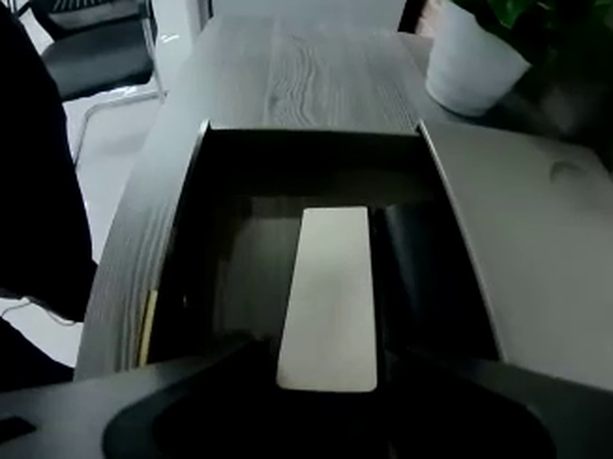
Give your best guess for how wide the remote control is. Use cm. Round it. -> 4 centimetres.
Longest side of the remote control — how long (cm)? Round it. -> 8 centimetres.
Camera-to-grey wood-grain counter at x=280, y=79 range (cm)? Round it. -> 26 centimetres.
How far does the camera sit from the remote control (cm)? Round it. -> 12 centimetres.
